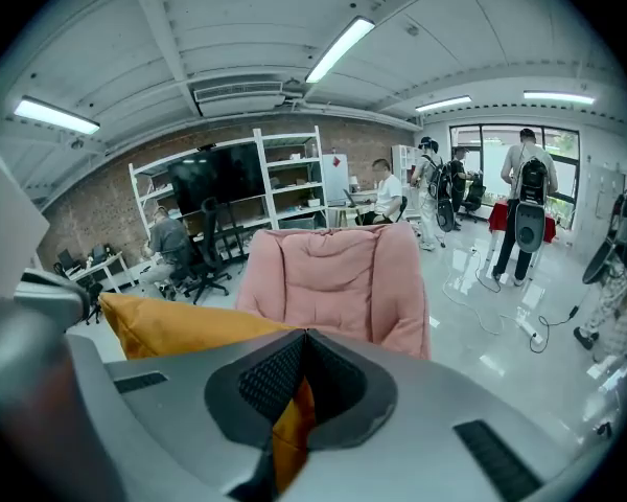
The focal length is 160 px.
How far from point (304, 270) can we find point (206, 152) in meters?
2.182

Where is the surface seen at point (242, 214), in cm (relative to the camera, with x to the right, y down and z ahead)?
(-133.9, -69.2, 282.0)

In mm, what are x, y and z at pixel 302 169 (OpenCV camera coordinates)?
(-212, -1627, 2975)

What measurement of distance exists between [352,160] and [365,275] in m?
3.637

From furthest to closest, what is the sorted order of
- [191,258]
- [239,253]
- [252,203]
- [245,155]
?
[252,203], [239,253], [245,155], [191,258]

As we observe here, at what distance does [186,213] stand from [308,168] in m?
2.311

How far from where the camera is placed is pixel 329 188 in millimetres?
2766

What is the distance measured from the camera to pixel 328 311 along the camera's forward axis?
1.881ft

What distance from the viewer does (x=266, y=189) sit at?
2147 millimetres

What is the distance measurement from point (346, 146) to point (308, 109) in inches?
46.63

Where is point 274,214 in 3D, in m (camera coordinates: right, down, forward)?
(-0.623, -0.578, 2.450)

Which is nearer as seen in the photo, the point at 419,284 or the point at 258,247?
the point at 419,284

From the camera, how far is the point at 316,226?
3026 mm

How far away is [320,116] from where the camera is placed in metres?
2.763

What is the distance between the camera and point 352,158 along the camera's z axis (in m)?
3.343

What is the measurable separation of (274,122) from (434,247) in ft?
11.471

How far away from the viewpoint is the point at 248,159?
1837 millimetres

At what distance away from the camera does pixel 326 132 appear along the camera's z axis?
2.925m

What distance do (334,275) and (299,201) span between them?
2805mm

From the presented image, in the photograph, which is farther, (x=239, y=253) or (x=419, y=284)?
(x=239, y=253)

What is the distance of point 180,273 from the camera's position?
1394 millimetres

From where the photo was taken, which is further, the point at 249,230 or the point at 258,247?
the point at 249,230

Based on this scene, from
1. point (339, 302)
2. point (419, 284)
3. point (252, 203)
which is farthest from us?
point (252, 203)
